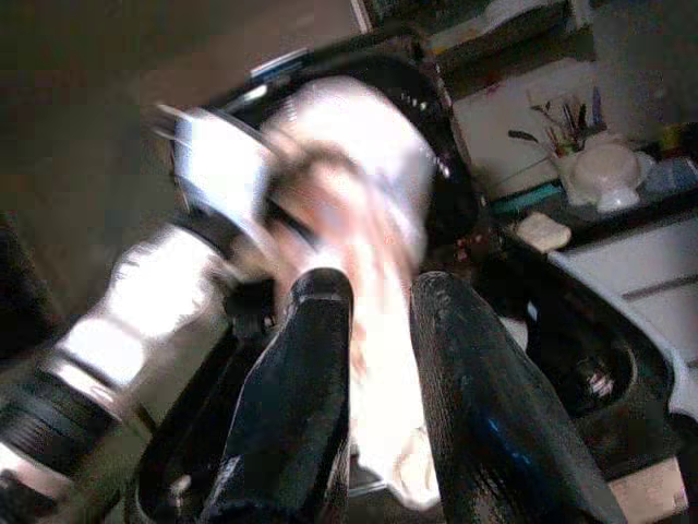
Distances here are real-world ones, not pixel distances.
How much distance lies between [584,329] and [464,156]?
353 millimetres

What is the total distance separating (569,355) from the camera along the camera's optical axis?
1.621 ft

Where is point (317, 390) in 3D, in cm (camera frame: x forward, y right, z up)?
(6.2, -0.4, -1.9)

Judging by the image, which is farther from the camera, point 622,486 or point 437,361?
point 622,486

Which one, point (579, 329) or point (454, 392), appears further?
point (579, 329)

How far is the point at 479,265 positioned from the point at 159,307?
54.2cm

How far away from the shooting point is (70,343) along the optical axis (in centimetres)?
24.7

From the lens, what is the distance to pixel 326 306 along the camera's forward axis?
0.08 m

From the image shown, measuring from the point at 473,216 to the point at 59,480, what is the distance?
0.63 meters

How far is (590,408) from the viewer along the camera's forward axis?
1.361 ft

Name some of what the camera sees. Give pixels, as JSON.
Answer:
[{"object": "shirt", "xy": [351, 118]}]

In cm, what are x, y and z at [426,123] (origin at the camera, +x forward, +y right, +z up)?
(72.9, 12.8, 21.9)

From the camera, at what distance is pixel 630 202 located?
119.0cm

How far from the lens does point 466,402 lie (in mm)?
62

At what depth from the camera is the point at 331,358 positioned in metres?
0.07

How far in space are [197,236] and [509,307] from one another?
1.741 ft

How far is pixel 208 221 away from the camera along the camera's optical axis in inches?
10.52

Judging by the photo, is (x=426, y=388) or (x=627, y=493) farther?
(x=627, y=493)
